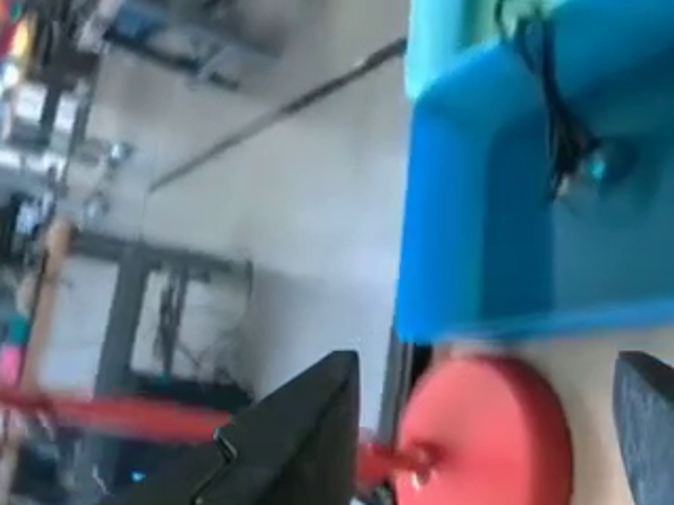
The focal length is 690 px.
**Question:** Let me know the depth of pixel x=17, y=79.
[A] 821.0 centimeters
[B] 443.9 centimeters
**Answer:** B

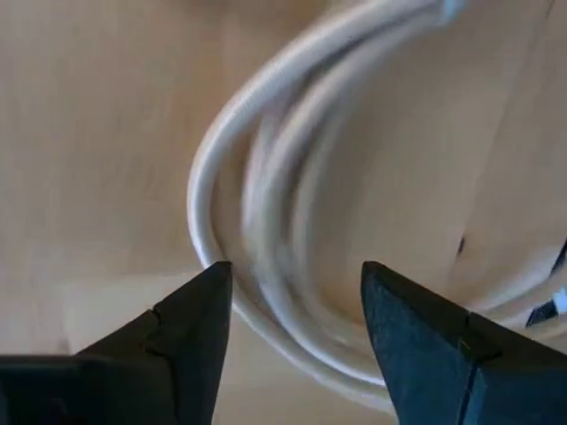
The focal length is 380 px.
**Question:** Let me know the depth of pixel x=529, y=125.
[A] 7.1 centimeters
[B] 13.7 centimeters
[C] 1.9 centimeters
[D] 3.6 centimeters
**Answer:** B

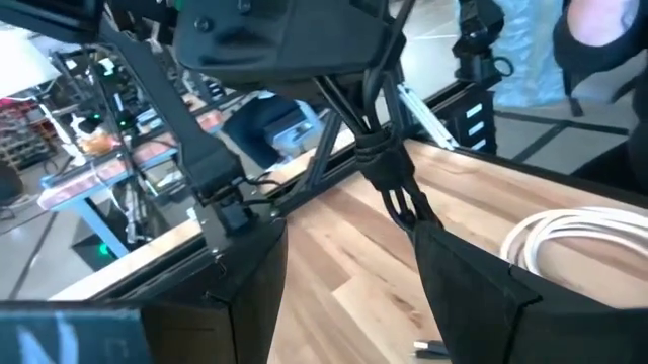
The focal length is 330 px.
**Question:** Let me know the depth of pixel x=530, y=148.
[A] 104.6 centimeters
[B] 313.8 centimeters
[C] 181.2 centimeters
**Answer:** C

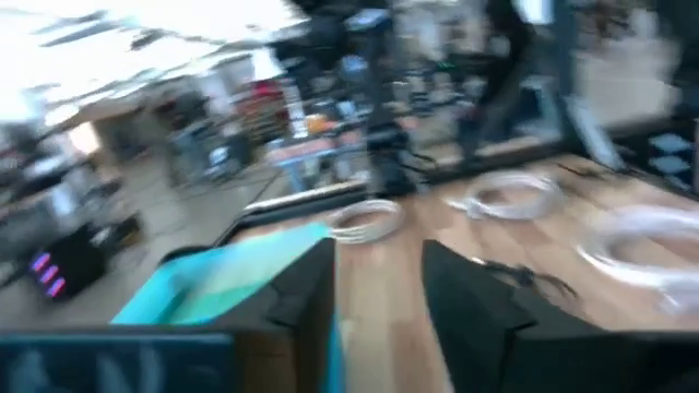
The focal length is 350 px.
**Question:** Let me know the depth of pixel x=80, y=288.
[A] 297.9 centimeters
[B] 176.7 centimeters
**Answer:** A

